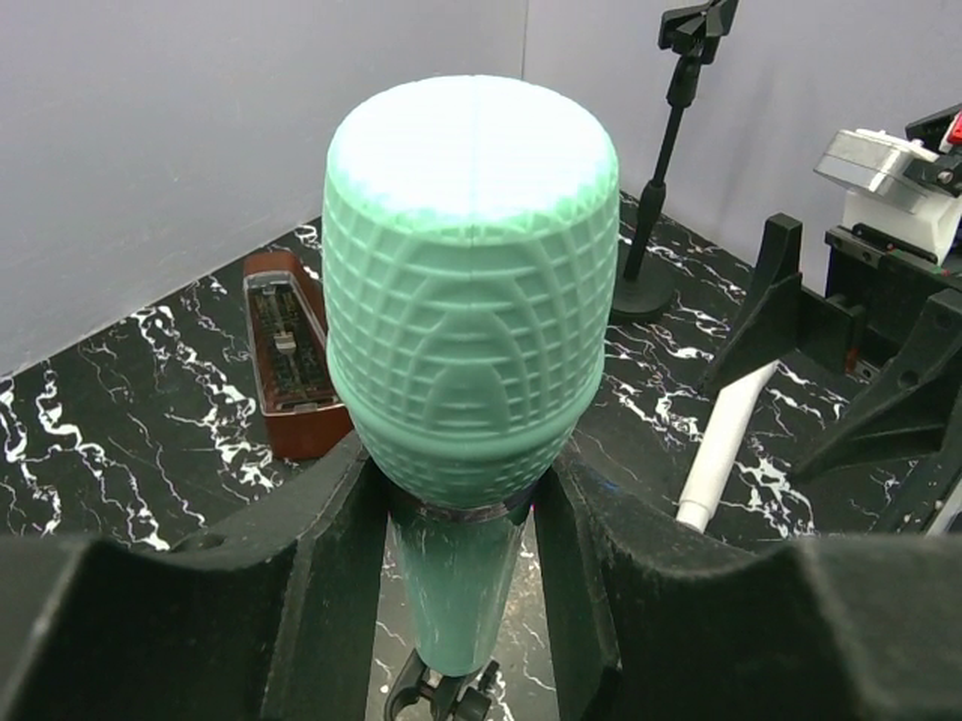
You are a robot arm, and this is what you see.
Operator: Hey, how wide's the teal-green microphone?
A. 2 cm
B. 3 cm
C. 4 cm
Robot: C. 4 cm
